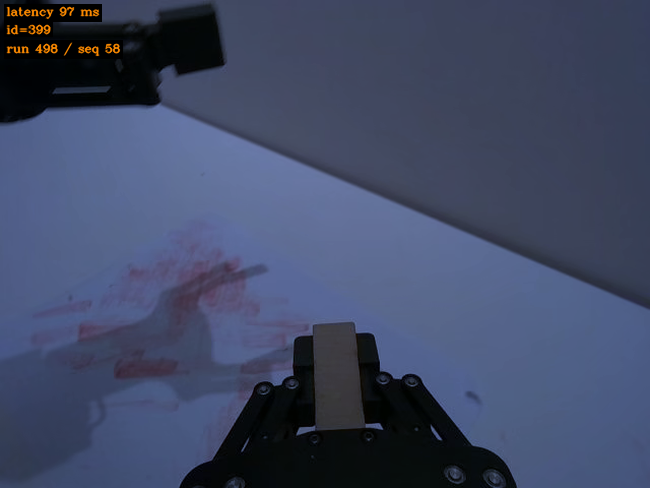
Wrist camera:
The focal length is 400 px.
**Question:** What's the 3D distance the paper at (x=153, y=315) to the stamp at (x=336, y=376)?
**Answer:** 8.6 inches

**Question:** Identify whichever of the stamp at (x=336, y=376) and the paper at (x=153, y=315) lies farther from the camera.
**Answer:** the paper

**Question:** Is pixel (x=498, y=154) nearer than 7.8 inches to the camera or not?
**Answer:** no

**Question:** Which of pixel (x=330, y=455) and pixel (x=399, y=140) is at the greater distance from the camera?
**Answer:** pixel (x=399, y=140)

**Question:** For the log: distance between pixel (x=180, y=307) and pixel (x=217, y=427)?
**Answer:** 4.2 inches

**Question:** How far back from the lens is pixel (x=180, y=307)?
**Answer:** 12.7 inches

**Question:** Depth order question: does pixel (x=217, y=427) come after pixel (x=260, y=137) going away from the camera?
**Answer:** no

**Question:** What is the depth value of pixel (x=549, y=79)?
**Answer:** 10.8 inches

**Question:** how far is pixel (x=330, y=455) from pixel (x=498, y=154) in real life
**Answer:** 11.4 inches

